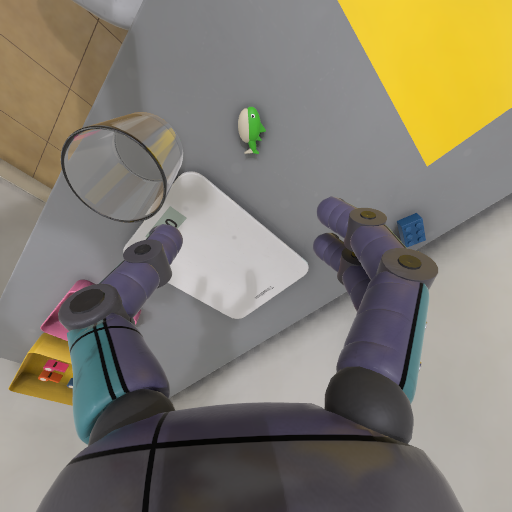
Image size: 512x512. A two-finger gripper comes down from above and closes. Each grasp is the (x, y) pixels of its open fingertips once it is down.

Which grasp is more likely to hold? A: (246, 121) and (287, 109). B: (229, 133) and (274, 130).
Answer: B

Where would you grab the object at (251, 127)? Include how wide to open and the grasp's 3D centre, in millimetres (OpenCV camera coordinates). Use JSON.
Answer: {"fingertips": [[230, 137], [275, 123]], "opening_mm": 49, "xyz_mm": [-4, -131, 261]}

